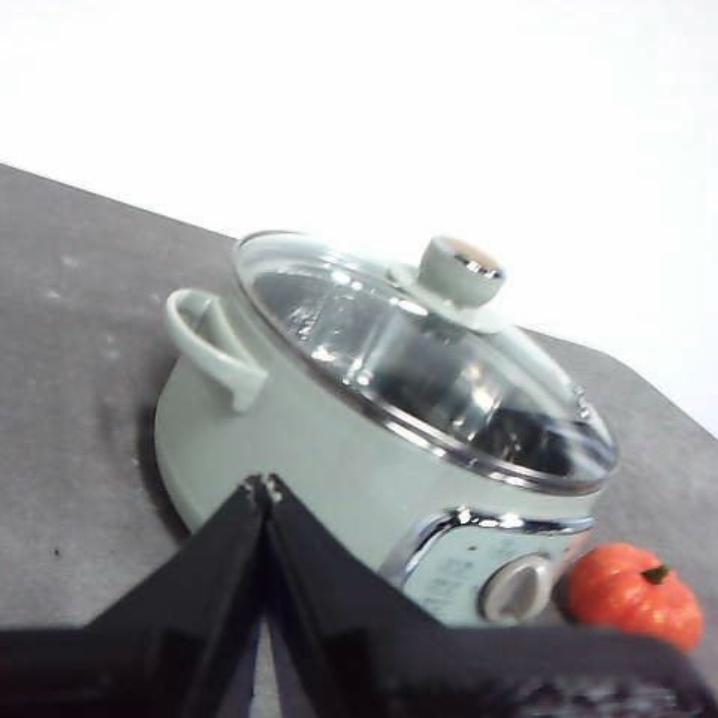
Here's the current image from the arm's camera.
which direction should the robot hand go, and how much, to face the pumpkin straight on
Answer: Right 23.7 cm, down 22.6 cm
Is the knob near <515, 594> left or right of the robot hand?
Answer: Right
If I'm looking through this camera, how far away is the knob near <515, 594>?
Answer: 32.2 cm
